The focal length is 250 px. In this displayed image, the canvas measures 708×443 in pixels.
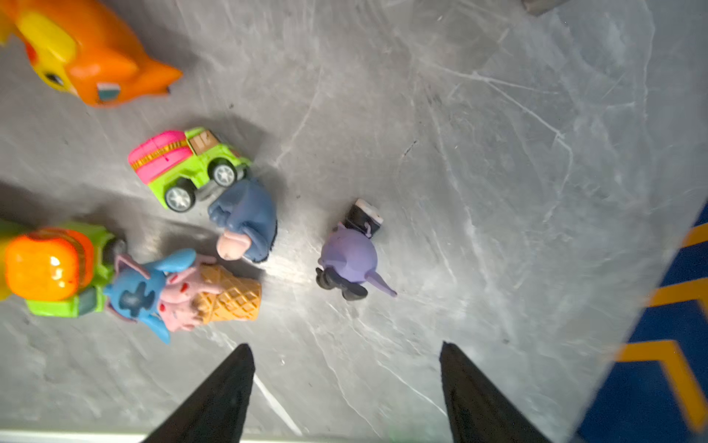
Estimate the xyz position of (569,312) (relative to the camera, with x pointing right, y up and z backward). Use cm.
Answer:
(23.1, -9.3, -25.7)

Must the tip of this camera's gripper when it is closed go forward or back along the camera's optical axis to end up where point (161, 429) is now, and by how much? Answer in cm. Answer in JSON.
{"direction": "back", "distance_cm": 3.5}

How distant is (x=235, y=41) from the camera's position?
0.137 m

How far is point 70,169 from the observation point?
13.5 cm

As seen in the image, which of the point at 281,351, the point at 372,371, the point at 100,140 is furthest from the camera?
the point at 372,371

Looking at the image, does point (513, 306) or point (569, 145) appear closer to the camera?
point (569, 145)

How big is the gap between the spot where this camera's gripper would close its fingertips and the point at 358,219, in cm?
8.5

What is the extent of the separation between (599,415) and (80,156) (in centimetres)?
62.4

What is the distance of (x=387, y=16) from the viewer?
0.151m

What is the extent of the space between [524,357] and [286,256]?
26.7 centimetres

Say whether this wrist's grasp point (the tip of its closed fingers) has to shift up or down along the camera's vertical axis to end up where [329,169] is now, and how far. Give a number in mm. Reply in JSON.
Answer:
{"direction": "up", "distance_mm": 80}

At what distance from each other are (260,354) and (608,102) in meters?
0.337

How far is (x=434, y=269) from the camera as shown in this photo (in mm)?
205

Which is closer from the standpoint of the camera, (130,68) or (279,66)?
(130,68)

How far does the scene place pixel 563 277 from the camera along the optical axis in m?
0.242

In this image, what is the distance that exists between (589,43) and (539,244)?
0.150 m

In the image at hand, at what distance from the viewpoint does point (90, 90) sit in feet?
0.336

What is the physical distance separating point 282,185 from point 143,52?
0.086 m

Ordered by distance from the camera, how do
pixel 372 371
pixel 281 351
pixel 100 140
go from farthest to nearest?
pixel 372 371
pixel 281 351
pixel 100 140

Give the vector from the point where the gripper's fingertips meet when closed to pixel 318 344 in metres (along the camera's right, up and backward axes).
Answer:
(-0.023, -0.045, -0.102)

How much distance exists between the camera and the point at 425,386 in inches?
9.29

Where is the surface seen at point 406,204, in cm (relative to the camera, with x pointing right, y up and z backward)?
(4.5, 0.8, -18.5)

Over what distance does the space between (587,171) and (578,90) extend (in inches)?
2.61

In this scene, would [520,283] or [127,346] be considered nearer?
[127,346]

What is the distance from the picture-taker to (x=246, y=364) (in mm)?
90

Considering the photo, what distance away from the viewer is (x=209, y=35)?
134 mm

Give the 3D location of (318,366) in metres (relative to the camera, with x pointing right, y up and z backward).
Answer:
(-0.023, -0.114, -0.203)
